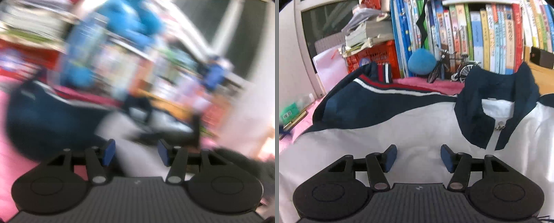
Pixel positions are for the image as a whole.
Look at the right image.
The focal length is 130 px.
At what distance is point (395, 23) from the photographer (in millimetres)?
304

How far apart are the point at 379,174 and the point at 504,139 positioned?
15.5 centimetres

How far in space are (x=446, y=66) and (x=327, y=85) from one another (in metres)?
0.552

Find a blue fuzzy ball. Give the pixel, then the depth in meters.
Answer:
(422, 62), 0.309 meters

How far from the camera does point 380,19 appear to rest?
30.7cm

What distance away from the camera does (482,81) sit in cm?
19.8

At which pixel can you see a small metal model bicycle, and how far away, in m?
(459, 67), 0.309 m

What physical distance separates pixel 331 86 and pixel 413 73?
0.440 m

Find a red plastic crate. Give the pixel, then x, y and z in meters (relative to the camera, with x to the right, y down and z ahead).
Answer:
(377, 56), at (-0.150, -0.222, 0.408)

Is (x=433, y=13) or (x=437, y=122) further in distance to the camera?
(x=433, y=13)

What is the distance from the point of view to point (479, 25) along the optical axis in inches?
9.39

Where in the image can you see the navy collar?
[481, 114]

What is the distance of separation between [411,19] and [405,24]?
0.023 metres

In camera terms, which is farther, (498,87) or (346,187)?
(498,87)

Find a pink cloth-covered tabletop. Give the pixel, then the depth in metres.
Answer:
(428,84), 0.338 metres

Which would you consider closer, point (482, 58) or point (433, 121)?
point (433, 121)

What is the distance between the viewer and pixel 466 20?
0.243 m

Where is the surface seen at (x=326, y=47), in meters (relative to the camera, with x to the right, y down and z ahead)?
(-0.468, -0.362, 0.448)

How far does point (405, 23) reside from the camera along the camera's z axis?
0.972 feet

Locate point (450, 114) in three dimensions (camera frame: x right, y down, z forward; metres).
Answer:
(0.050, -0.006, 0.197)

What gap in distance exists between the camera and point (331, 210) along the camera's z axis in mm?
34

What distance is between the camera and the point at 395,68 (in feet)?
1.297
